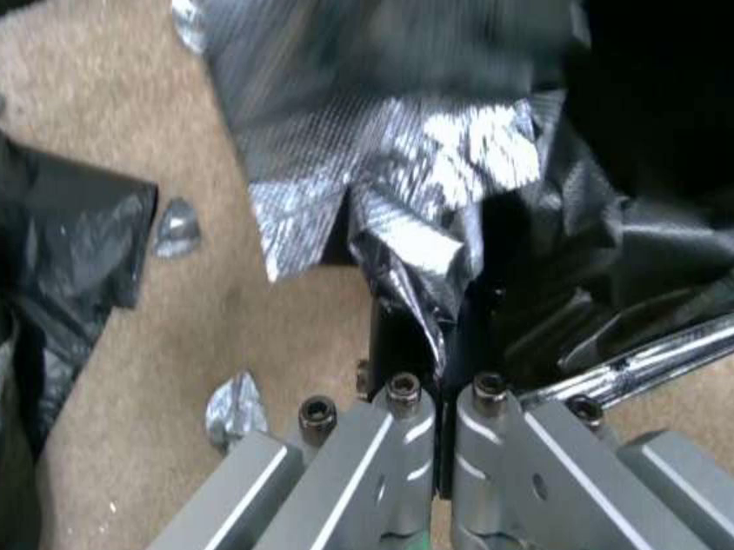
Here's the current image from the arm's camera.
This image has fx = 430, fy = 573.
how far away is the spot at <115, 317> from the camera in this shot
Give it in cm. 37.0cm
i need the depth for the spot at <136, 464>
Give it in cm. 34.8cm
Does the spot at <145, 285> lie beyond 20cm of the camera? Yes or no? yes
